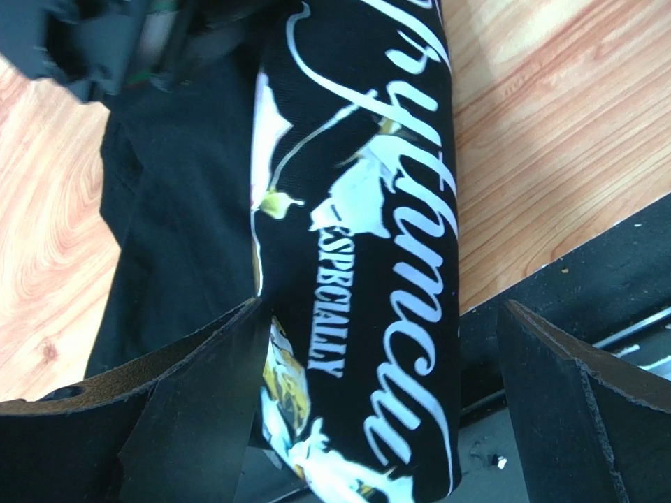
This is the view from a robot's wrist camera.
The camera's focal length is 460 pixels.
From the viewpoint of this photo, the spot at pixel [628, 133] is 145 mm away.
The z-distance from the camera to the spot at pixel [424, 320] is 139 mm.
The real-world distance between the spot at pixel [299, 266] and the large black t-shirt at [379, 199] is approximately 32 mm.
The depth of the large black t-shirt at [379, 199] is 141 mm.
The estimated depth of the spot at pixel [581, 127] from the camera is 153 mm.
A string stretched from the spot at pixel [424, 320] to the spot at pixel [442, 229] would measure 29 mm.
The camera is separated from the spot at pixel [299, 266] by 144 mm.
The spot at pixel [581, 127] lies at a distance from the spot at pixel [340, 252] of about 97 mm.
